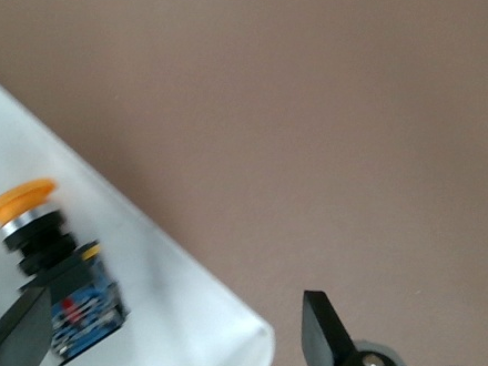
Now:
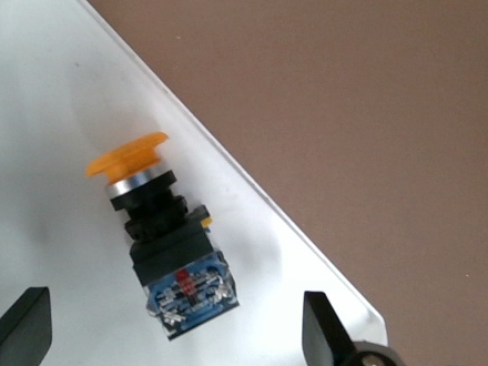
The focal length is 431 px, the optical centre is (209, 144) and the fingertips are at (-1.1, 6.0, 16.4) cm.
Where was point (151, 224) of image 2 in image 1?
[37, 260]
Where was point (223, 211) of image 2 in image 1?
[115, 244]
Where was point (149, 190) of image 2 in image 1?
[33, 229]
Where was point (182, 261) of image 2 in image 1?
[65, 291]
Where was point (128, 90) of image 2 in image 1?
[26, 146]
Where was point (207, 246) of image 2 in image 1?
[88, 275]
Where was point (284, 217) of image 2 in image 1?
[173, 244]
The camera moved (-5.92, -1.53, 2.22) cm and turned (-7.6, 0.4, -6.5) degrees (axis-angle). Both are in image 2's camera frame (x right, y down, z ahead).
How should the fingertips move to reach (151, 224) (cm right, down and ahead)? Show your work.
Same point in image 1: (37, 260)
Lens distortion: small
Without the rotation = (37, 260) rotated by (7.6, -0.4, 6.5) degrees = (29, 181)
Parallax in x = 29 - 151 = -122 px
Pixels from centre = 29 - 209 = -180 px
Depth = (focal length * move right - pixels from centre * move ahead) / parallax = (431 * (-5.92) - (-180) * 2.22) / (-122) = (-2551.52 - (-399.6)) / (-122) = -2151.92 / (-122) = 17.6 cm
Right of the camera = (x - centre x) * depth / focal length = (151 - 209) * 17.6 / 431 = -2.4 cm
Down from the camera = (y - centre y) * depth / focal length = (224 - 144) * 17.6 / 431 = 3.3 cm
From the fingertips = (right, down, depth) - fingertips = (-2.4, 3.3, 17.6) - (-1.1, 6.0, 16.4) = (-1.3, -2.7, 1.2) cm
Would closing now pinch that exact spot? no
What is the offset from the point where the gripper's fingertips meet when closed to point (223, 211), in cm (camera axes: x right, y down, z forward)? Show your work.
Same point in image 1: (115, 244)
Lens distortion: small
Without the rotation = (115, 244) rotated by (7.6, -0.4, 6.5) degrees = (106, 174)
Parallax in x = 106 - 223 = -117 px
Pixels from centre = 106 - 209 = -103 px
Depth = (focal length * move right - pixels from centre * move ahead) / parallax = (431 * (-5.92) - (-103) * 2.22) / (-117) = (-2551.52 - (-228.66)) / (-117) = -2322.86 / (-117) = 19.9 cm
Right of the camera = (x - centre x) * depth / focal length = (223 - 209) * 19.9 / 431 = 0.6 cm
Down from the camera = (y - centre y) * depth / focal length = (211 - 144) * 19.9 / 431 = 3.1 cm
From the fingertips = (right, down, depth) - fingertips = (0.6, 3.1, 19.9) - (-1.1, 6.0, 16.4) = (1.7, -2.9, 3.5) cm
Would closing now pinch that exact spot? no
